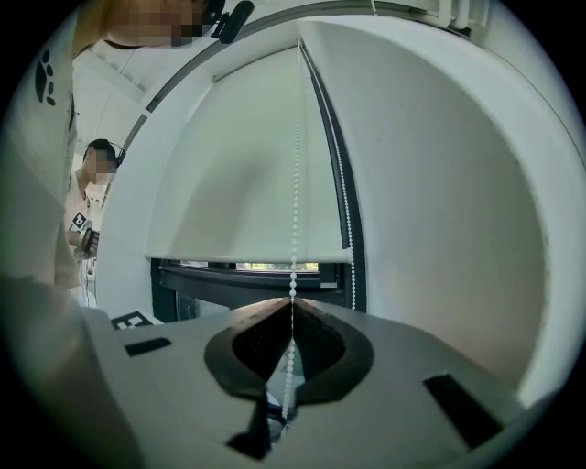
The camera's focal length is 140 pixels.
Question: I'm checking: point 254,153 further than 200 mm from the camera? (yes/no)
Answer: yes

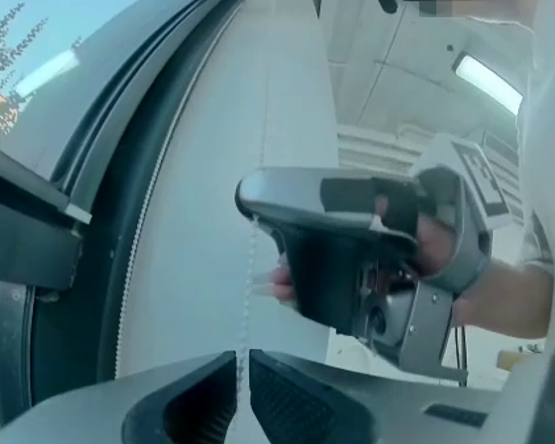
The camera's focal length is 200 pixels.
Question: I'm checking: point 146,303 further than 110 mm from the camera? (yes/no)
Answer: yes

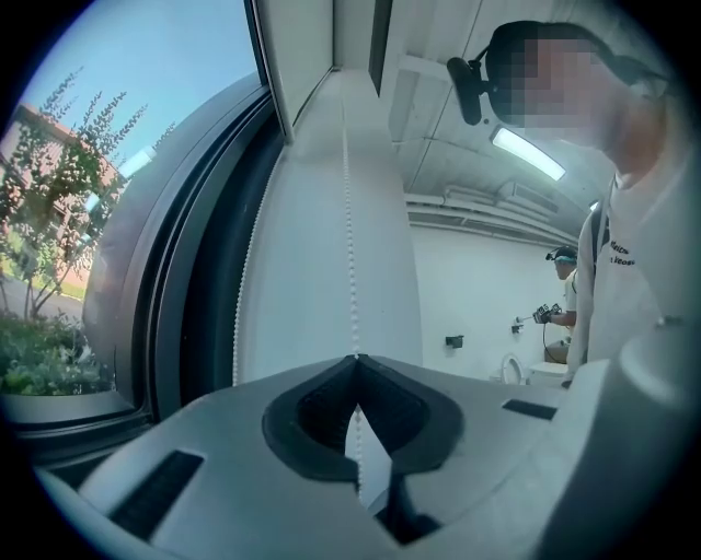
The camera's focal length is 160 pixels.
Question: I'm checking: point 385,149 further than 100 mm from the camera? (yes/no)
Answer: yes

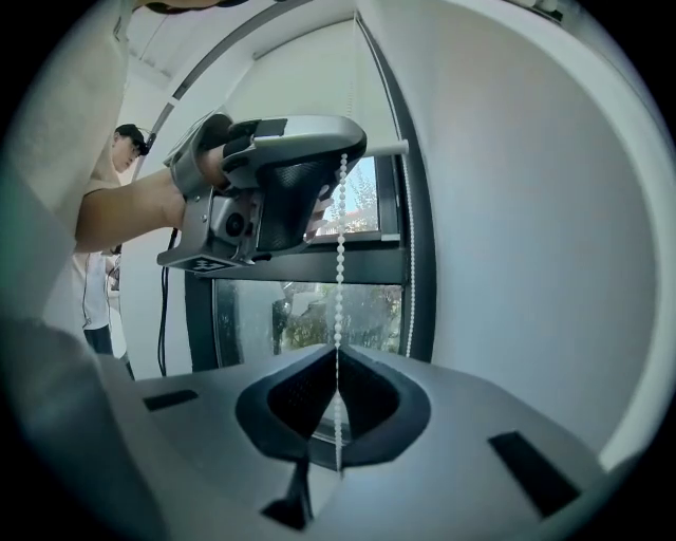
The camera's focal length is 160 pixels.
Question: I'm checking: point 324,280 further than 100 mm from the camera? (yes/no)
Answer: yes

